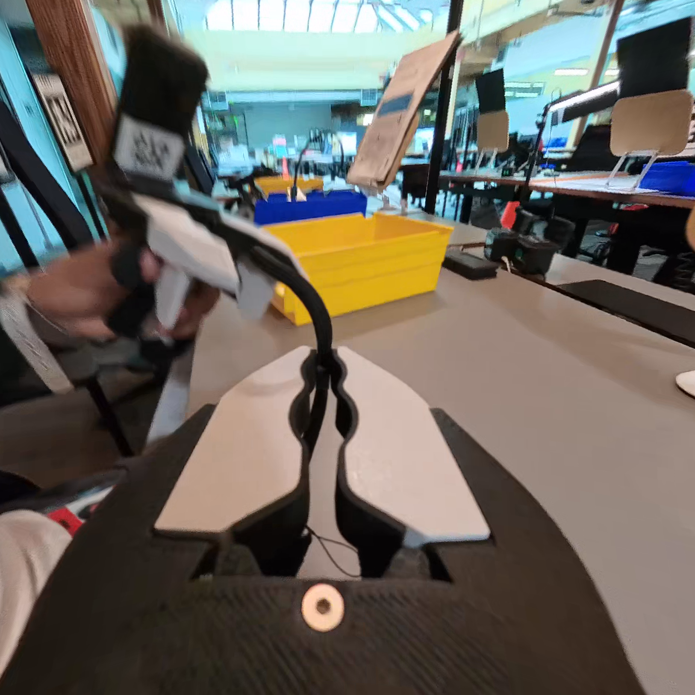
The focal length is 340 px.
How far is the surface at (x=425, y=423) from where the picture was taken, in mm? 92 mm.
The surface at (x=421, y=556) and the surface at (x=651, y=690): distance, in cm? 20.1 cm.
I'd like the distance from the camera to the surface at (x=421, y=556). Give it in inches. 2.3 in.
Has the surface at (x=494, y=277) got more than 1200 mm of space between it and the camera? No.
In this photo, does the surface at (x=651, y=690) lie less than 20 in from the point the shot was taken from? Yes.
